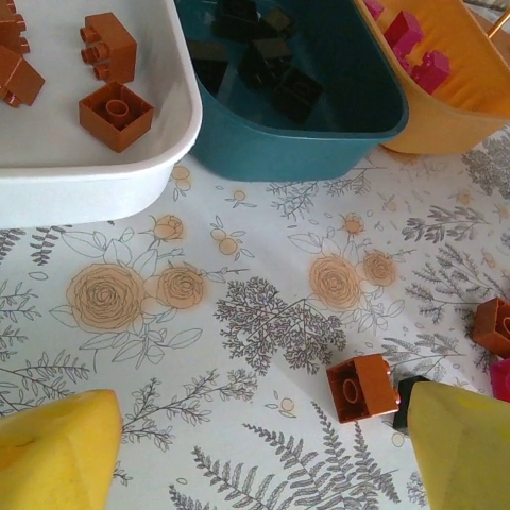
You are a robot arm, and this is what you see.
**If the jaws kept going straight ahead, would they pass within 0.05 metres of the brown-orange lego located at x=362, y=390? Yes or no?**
no

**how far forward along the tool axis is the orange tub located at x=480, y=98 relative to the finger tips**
Looks like 0.36 metres.

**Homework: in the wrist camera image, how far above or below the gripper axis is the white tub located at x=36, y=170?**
It's 0.03 metres up.

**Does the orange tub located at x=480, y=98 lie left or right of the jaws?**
Right.

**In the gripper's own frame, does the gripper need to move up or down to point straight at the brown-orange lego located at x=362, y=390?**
Move the gripper down.

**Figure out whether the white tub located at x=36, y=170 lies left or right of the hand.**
Hmm, left.

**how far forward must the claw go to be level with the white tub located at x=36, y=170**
About 0.10 metres.

